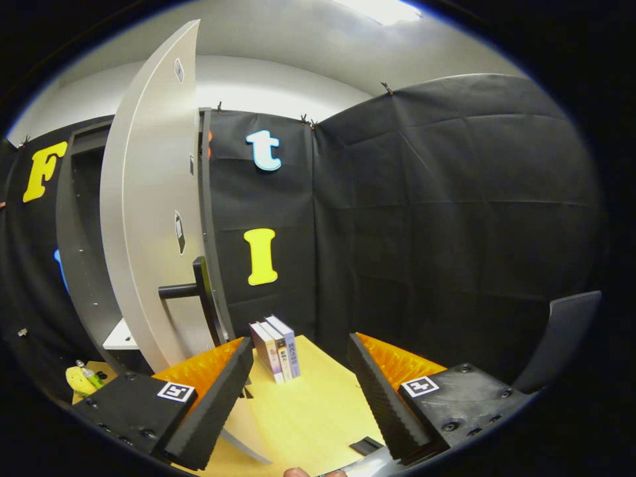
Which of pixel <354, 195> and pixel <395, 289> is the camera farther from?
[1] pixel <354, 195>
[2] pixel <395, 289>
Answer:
[1] pixel <354, 195>
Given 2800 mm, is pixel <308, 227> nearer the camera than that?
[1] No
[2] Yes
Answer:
[2] Yes
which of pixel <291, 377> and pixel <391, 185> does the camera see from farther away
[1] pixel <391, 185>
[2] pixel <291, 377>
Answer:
[1] pixel <391, 185>
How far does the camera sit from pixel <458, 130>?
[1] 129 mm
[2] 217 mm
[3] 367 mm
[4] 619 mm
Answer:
[4] 619 mm
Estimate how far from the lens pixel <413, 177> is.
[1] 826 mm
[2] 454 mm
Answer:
[1] 826 mm
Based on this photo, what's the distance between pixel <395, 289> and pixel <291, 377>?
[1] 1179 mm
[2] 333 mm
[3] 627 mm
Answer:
[3] 627 mm
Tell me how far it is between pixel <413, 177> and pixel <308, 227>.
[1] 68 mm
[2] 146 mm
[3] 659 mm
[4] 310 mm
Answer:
[3] 659 mm
